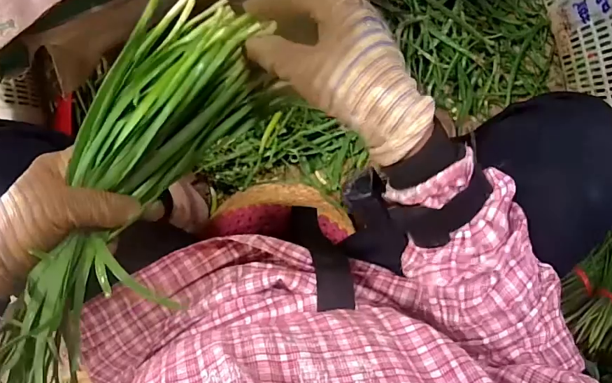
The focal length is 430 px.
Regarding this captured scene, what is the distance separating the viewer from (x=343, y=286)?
0.35 m

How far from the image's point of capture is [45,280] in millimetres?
250

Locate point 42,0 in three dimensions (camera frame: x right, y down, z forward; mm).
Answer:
(-252, -200, 341)

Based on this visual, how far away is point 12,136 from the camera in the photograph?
0.33 metres

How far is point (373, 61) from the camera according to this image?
0.25 meters

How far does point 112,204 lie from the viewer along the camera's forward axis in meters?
0.28

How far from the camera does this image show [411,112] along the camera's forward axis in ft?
0.84

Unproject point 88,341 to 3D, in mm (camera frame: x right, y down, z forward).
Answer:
(-203, 146, 355)

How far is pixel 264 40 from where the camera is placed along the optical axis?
10.85 inches

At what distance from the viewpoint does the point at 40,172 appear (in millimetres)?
264

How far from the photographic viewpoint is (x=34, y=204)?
243 mm
